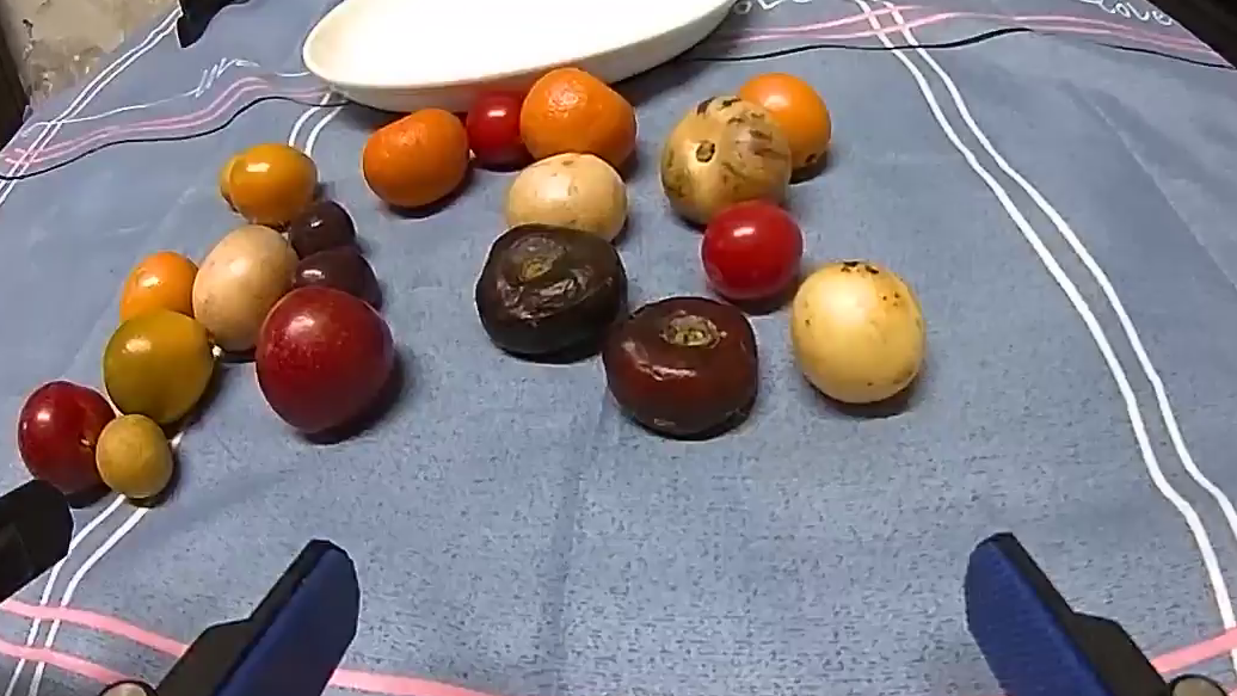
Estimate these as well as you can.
Quick one: the dark fruit at pixel <683, 361> narrower than 80 mm?
Yes
Is the tomato at pixel <749, 248> wider than what fits between fingers that open to 60 mm?
No
Tell me the move, in the camera's own directions (left/right, up/down, forward/back), that brings the orange at pixel <570, 114> to where the dark fruit at pixel <683, 361> is.
39 mm to the right, 87 mm down and 73 mm back
